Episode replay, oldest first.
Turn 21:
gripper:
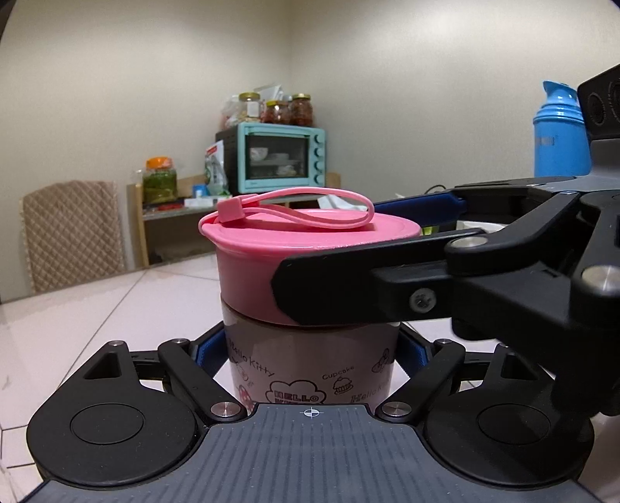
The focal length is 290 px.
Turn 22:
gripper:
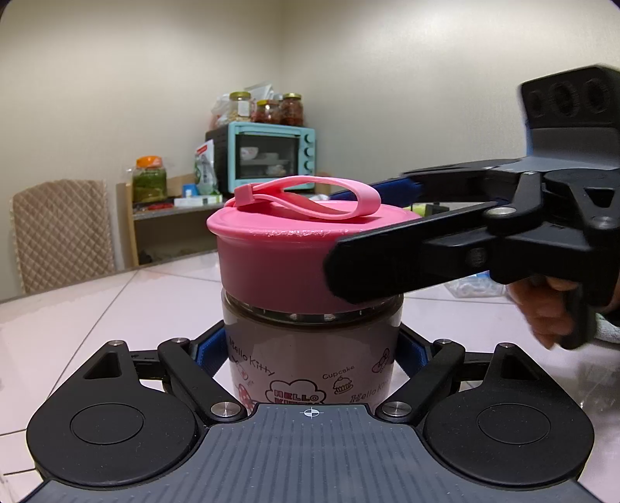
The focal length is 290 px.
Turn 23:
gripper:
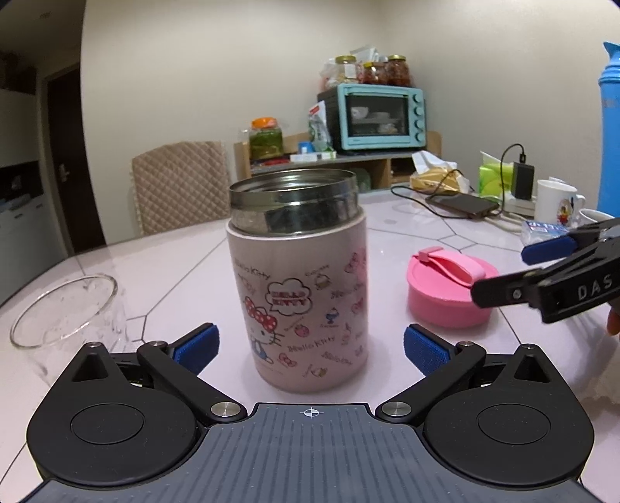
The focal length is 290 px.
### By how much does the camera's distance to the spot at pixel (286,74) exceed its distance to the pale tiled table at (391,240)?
31.1 inches

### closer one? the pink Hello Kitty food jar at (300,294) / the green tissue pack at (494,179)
The pink Hello Kitty food jar

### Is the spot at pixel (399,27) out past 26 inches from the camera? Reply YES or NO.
YES

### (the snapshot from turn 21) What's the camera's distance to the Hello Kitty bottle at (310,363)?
3.6 inches

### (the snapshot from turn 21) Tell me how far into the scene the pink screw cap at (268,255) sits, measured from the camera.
3.3 inches

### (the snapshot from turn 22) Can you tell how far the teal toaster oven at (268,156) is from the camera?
47.9 inches

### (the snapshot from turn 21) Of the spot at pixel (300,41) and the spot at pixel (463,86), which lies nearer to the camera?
The spot at pixel (463,86)

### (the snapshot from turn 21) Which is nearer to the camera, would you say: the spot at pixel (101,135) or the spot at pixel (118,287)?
The spot at pixel (118,287)

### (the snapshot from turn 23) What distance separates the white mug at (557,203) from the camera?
13.4 inches

